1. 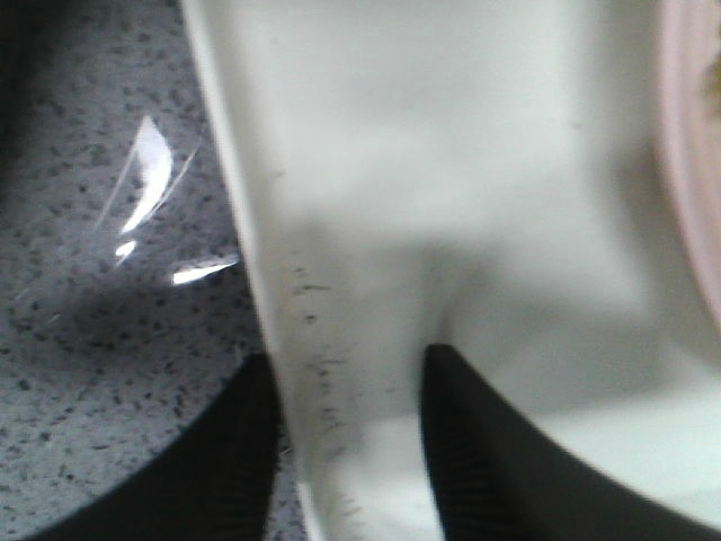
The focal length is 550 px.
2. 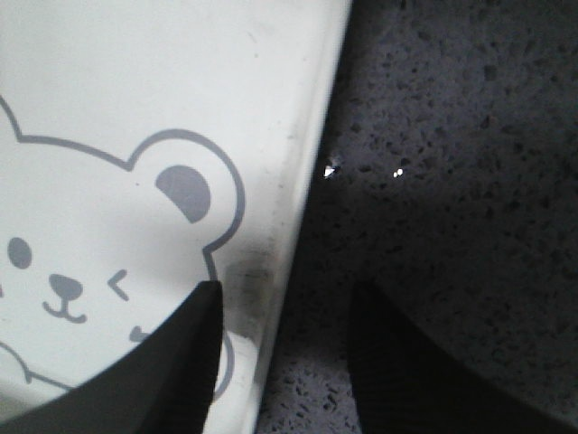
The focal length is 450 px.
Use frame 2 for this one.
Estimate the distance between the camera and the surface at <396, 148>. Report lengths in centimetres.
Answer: Approximately 10.8 centimeters.
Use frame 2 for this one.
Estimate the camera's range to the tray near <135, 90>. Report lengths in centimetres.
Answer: 11.5 centimeters, roughly.
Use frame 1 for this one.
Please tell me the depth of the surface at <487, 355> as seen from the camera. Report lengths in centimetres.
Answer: Close to 12.7 centimeters.
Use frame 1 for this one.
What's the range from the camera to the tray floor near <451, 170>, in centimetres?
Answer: The depth is 11.6 centimeters.
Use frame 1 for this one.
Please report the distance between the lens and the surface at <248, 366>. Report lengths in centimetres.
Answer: Estimated at 10.4 centimeters.
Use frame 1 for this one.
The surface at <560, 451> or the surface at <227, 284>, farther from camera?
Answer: The surface at <227, 284> is the farther one.
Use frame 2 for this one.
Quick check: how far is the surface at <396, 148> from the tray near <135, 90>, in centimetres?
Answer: That's roughly 6.7 centimeters.
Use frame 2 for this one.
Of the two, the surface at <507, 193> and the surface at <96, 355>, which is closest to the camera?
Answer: The surface at <507, 193> is in front.
